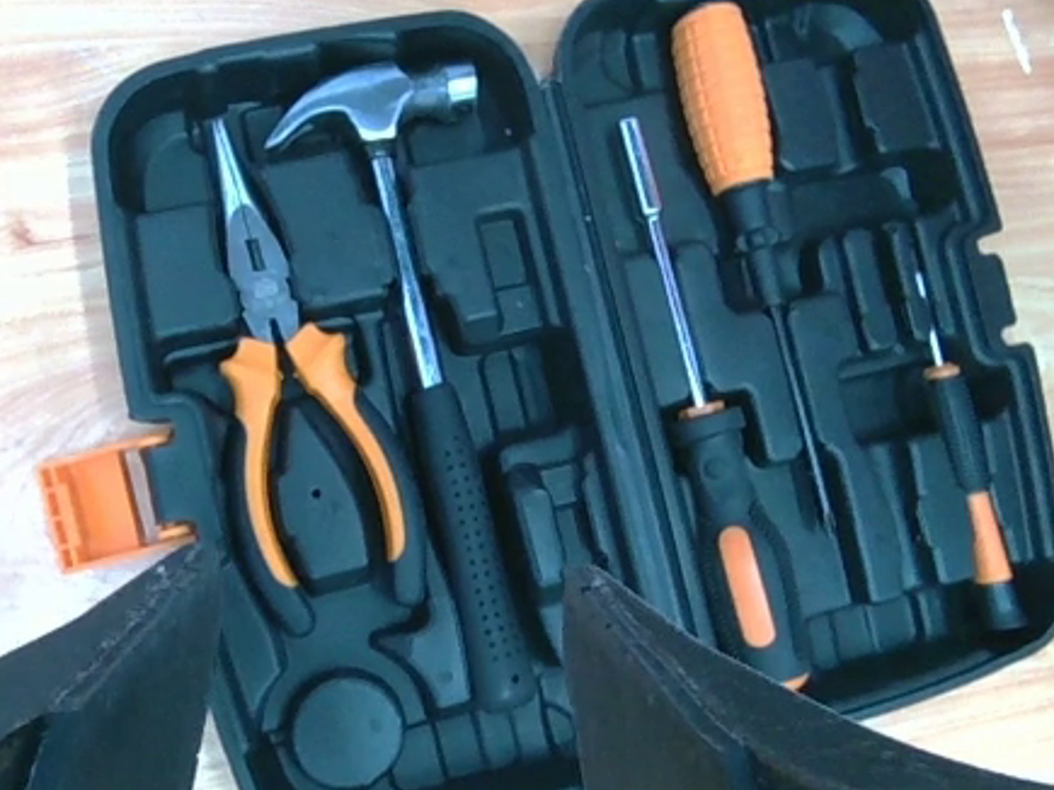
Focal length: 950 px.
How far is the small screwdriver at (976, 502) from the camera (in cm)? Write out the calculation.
True span ≈ 12.9 cm
Edges: (918, 271), (1009, 628)
Span in pixels = sqrt((1009 - 918)^2 + (628 - 271)^2) = 368 px
Depth = focal length * true span / span in pixels = 950 * 12.9 / 368 = 33.3 cm
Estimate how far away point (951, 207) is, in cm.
33.5
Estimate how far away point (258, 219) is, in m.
0.298
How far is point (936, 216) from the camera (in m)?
0.333
